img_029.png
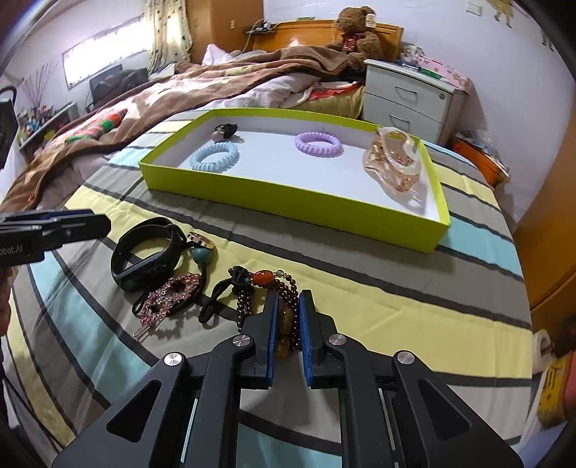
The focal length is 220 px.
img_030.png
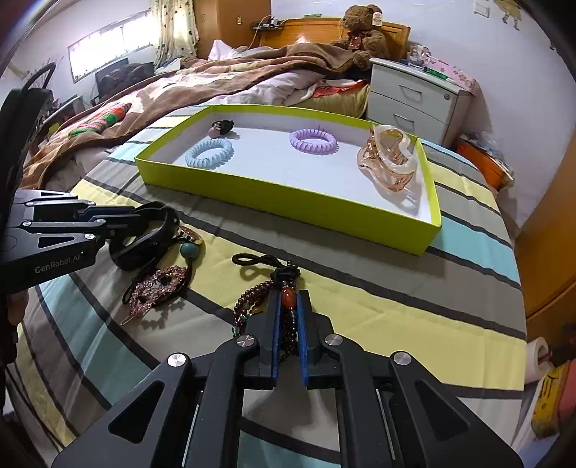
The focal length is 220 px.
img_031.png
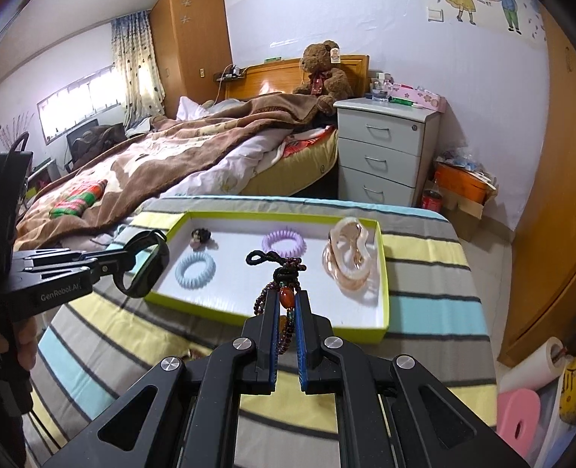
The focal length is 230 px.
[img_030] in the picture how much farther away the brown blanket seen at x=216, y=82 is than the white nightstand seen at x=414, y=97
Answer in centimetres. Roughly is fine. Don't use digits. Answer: Ten centimetres.
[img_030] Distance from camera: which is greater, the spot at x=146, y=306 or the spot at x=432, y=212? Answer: The spot at x=432, y=212.
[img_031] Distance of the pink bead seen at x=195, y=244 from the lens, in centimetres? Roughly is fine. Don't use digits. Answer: Thirty centimetres.
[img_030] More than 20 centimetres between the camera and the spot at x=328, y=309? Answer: Nope.
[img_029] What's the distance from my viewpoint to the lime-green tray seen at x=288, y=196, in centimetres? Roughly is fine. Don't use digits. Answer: Fifteen centimetres.
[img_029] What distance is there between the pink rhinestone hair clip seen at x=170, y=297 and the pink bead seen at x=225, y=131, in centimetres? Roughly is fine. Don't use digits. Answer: Twenty-one centimetres.
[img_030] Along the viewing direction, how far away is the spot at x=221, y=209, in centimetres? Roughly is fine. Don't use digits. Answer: Seventeen centimetres.
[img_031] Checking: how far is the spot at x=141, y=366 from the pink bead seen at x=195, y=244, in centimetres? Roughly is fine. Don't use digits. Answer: Eighteen centimetres.
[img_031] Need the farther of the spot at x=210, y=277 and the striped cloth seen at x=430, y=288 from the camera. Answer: The spot at x=210, y=277.
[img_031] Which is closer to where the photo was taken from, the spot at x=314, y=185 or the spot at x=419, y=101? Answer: The spot at x=419, y=101.
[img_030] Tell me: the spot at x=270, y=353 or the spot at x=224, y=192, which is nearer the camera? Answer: The spot at x=270, y=353.
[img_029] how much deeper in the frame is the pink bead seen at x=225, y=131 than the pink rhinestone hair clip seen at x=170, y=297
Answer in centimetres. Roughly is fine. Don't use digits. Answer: Thirteen centimetres.
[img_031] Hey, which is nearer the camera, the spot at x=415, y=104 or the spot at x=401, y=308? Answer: The spot at x=401, y=308.
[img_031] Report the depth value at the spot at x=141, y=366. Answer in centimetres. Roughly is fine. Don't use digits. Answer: Eighteen centimetres.
